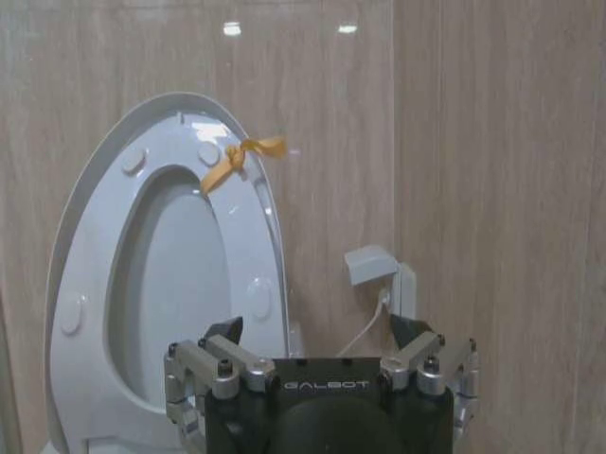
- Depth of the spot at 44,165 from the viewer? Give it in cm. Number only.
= 70.3
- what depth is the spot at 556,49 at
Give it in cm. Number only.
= 29.3
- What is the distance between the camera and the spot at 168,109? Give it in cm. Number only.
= 54.1
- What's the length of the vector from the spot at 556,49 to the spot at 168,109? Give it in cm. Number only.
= 54.9
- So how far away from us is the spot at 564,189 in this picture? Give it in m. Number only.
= 0.284
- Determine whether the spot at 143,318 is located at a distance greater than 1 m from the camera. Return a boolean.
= False
